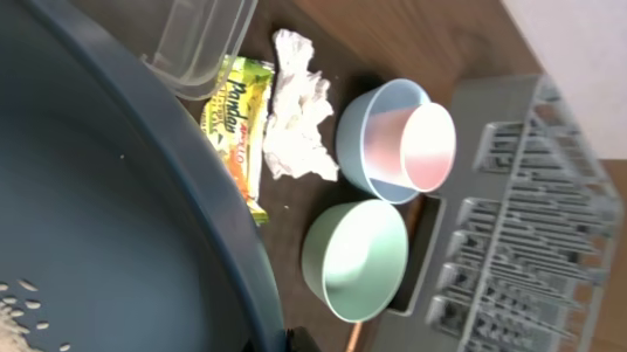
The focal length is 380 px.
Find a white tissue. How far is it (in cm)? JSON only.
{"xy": [295, 153], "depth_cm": 33.0}
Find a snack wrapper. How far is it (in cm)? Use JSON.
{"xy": [235, 110], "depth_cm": 30.5}
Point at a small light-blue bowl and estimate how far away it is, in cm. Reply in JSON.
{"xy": [399, 94], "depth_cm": 37.1}
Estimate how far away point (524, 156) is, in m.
0.556
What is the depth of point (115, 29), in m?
0.251
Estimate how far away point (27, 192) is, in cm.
11.1
